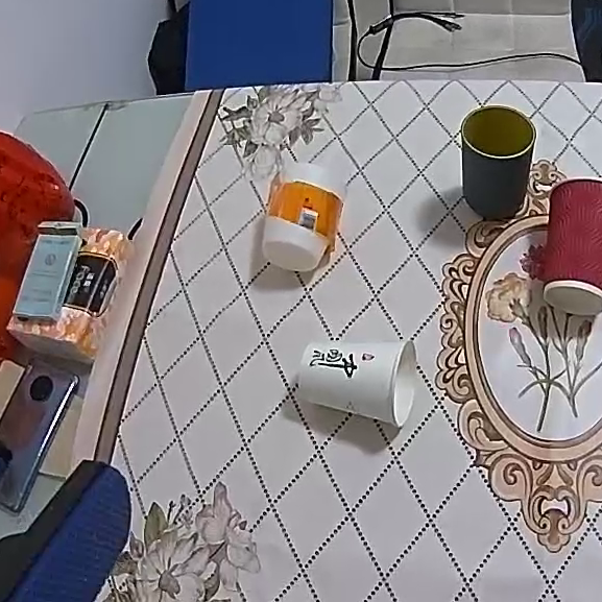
Grasp planning: width of the orange-and-white cup at (305, 202)? Answer in cm. Tell me briefly.

roughly 6.9 centimeters

Say the depth of the orange-and-white cup at (305, 202). Answer in cm. Tell me briefly.

Somewhere near 59.7 centimeters.

What's the camera's distance to the red cup at (588, 225)? Answer in cm. Tell me briefly.

Maybe 55.3 centimeters.

The diamond-pattern cloth — depth? Answer in cm. Tell me briefly.

46.8 centimeters.

